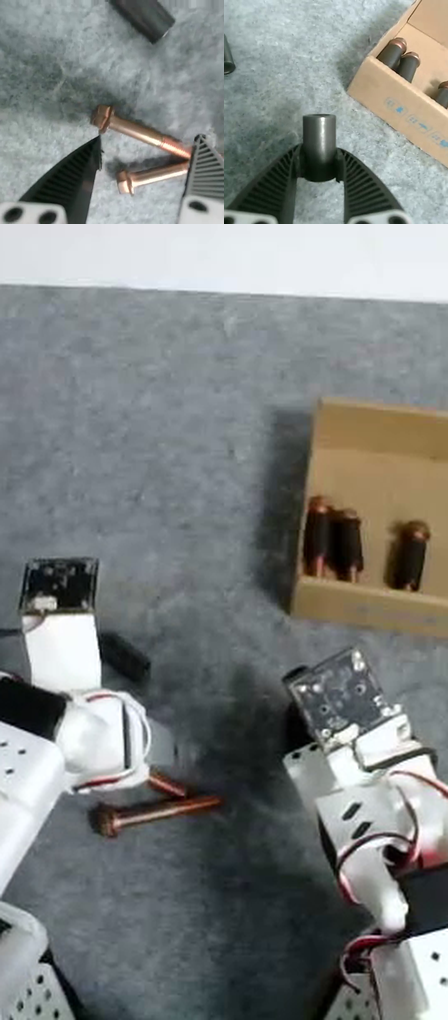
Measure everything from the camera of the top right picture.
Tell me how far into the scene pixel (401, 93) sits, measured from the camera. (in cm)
about 15.8 centimeters

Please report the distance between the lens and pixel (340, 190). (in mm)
about 158 millimeters

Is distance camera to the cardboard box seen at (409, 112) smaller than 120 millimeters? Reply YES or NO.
NO

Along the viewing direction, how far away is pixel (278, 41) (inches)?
about 8.0 inches

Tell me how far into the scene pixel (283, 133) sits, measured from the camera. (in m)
about 0.165 meters

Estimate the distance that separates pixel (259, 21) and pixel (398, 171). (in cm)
about 19.3 centimeters

